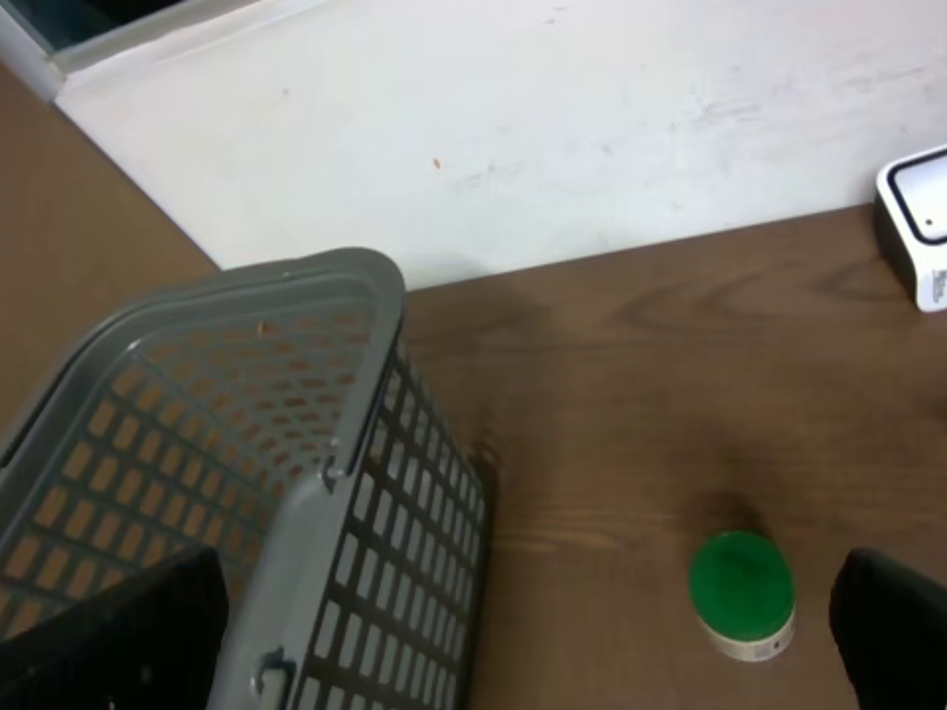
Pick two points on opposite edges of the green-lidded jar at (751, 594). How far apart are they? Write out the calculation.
Physical size: about 6.2 cm
Edge pixels: (694, 604), (792, 588)
Apparent size = sqrt((792 - 694)^2 + (604 - 588)^2) = 99 px
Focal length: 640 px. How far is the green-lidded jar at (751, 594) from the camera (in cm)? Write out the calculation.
Depth = focal length * physical size / apparent size = 640 * 6.2 / 99 = 40.1 cm
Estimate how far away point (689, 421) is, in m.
0.58
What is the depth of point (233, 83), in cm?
62.1
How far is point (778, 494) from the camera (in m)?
0.52
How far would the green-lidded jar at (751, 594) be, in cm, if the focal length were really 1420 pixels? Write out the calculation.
Depth = focal length * physical size / apparent size = 1420 * 6.2 / 99 = 88.9 cm
